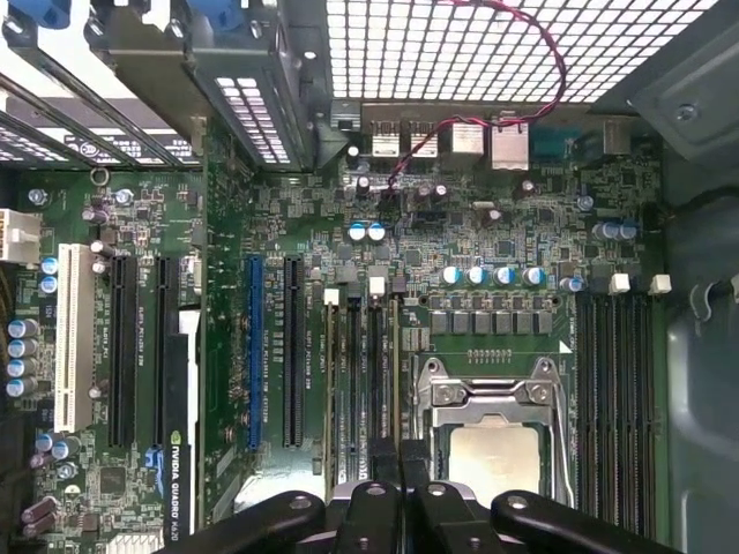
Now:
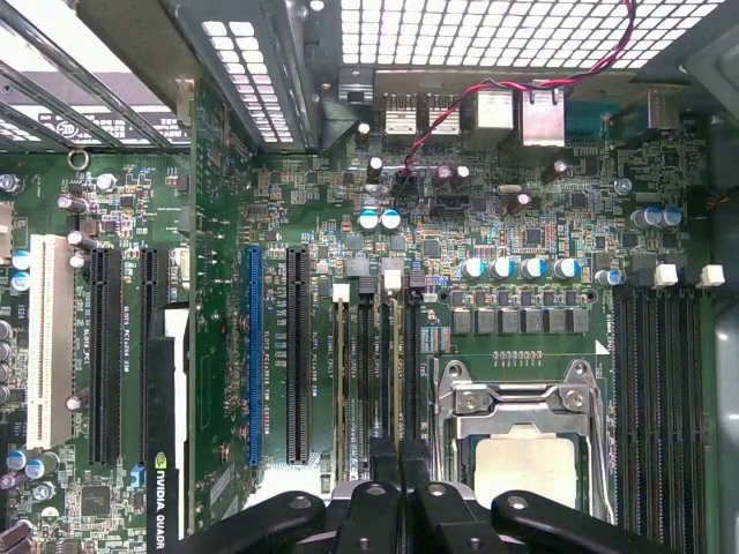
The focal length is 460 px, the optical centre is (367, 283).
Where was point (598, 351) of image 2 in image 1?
[562, 350]
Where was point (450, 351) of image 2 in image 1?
[429, 349]
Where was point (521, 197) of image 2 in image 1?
[492, 213]
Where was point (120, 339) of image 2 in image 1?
[136, 337]
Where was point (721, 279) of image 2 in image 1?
[668, 287]
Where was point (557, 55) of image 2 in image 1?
[519, 92]
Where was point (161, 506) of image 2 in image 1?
[175, 475]
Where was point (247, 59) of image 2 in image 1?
[251, 103]
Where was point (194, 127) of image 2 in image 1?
[206, 157]
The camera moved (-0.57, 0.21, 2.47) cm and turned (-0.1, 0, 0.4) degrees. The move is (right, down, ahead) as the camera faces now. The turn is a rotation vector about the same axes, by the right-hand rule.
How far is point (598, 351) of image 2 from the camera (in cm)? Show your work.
In image 1: (562, 350)
Lens distortion: small
With the camera's turn undone = (562, 350) rotated by (0.1, 0, -0.4) degrees = (562, 348)
Shift in x = 562 − 598 = -36 px
Pixels from centre = 562 − 367 = 195 px
Depth = (focal length × move right − pixels from centre × move ahead) ÷ shift = (460 × (-0.57) − 195 × 2.47) ÷ (-36) = (-262.2 − 481.65) ÷ (-36) = -743.85 ÷ (-36) = 20.7 cm
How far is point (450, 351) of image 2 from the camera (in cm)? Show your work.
In image 1: (429, 349)
Lens distortion: small
With the camera's turn undone = (429, 349) rotated by (0.1, 0, -0.4) degrees = (429, 348)
Shift in x = 429 − 450 = -21 px
Pixels from centre = 429 − 367 = 62 px
Depth = (focal length × move right − pixels from centre × move ahead) ÷ shift = (460 × (-0.57) − 62 × 2.47) ÷ (-21) = (-262.2 − 153.14) ÷ (-21) = -415.34 ÷ (-21) = 19.8 cm
